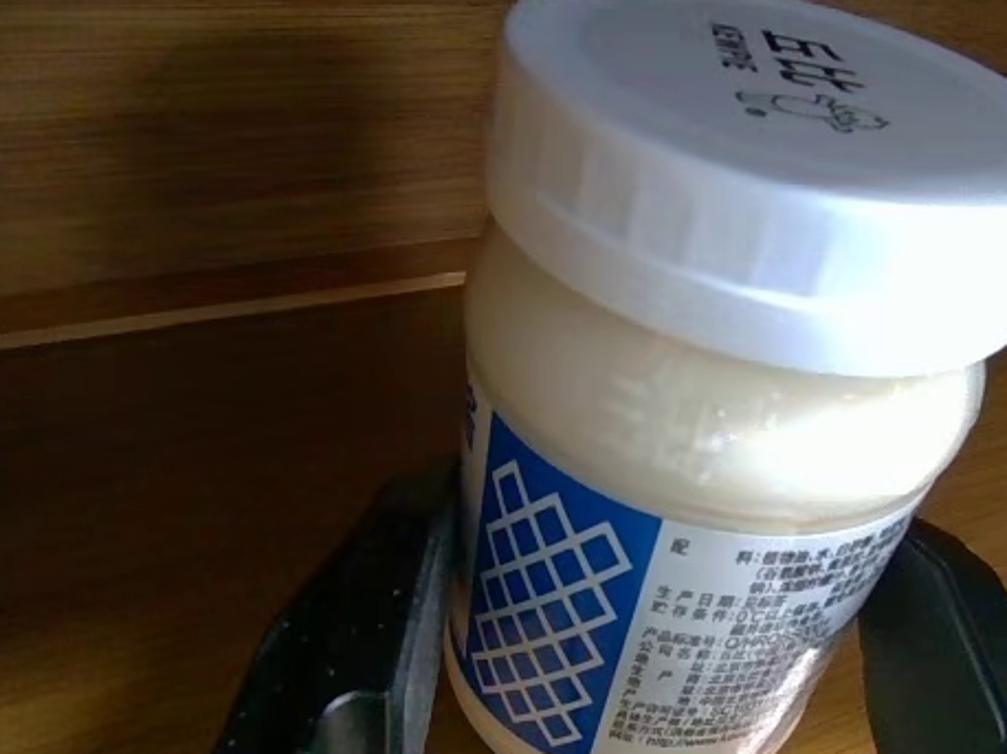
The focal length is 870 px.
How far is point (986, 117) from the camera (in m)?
0.078
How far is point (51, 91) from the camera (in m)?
0.149
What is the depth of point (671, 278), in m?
0.063
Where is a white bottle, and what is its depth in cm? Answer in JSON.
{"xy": [779, 216], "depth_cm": 5.8}
